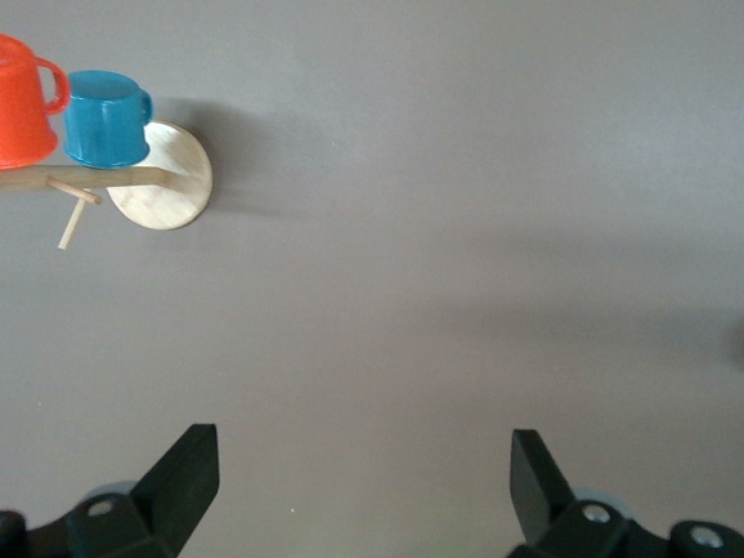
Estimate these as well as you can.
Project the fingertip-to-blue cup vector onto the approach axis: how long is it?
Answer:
In the gripper's forward direction, the gap from the tips to the blue cup measures 30.0 cm.
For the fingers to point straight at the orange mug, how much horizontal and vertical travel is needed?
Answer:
For a straight-on approach to the orange mug, shift the end effector 25.0 cm to the left and 13.7 cm up.
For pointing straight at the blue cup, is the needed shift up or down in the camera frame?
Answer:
To point straight at the blue cup, the robot's hand shifts in its camera picture up.
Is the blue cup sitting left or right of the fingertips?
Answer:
Relative to the gripper, the blue cup is on the left.
